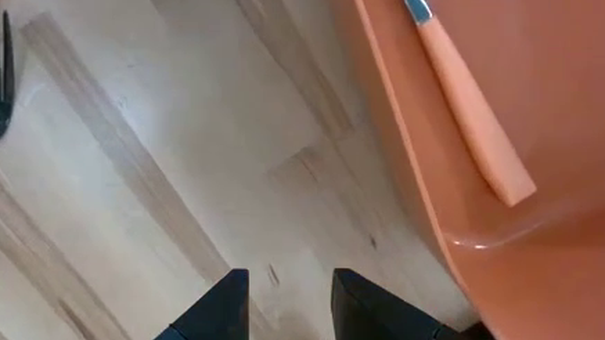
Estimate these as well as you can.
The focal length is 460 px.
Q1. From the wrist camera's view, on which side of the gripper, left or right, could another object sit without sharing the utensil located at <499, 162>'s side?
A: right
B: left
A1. B

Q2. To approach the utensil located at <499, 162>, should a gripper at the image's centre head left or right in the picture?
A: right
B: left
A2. A

